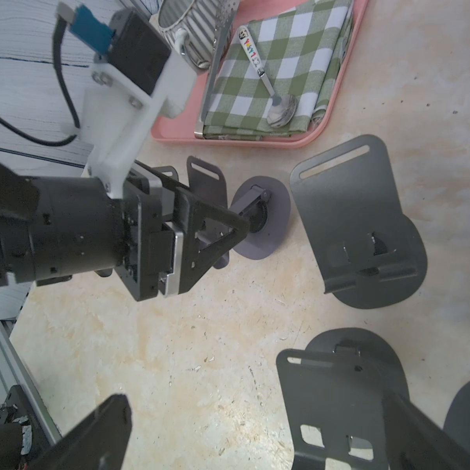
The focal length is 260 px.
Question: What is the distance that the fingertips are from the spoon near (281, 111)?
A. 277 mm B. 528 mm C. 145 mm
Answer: A. 277 mm

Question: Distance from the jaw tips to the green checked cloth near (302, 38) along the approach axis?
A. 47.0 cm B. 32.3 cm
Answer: B. 32.3 cm

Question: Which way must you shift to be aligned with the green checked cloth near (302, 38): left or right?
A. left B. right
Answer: B. right

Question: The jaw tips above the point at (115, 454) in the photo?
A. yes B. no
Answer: A. yes

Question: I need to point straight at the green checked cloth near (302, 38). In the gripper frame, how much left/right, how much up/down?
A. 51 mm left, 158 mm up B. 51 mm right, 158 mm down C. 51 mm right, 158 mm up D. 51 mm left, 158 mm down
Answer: C. 51 mm right, 158 mm up

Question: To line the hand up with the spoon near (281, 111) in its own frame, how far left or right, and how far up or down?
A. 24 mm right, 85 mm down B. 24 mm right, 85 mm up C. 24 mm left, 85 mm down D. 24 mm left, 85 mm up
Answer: B. 24 mm right, 85 mm up

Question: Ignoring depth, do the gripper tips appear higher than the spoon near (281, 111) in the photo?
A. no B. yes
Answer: A. no

